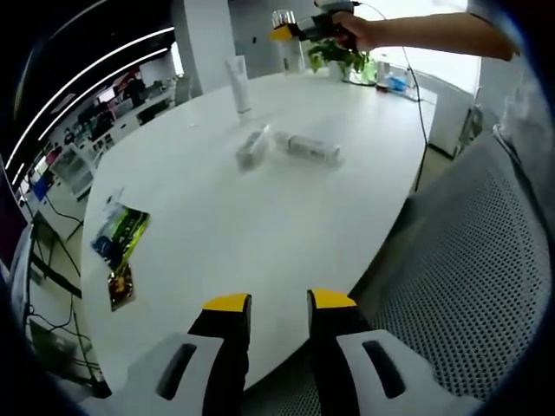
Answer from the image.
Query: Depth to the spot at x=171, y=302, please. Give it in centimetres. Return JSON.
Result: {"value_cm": 15.8}
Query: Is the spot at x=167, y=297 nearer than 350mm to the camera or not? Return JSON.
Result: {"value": true}
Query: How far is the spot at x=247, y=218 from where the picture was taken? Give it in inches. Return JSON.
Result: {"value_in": 9.0}
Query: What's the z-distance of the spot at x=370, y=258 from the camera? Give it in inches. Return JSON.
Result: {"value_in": 6.9}
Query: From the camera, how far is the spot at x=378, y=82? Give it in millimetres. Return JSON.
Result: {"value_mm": 693}
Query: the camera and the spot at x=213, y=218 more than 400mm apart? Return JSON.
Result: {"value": false}
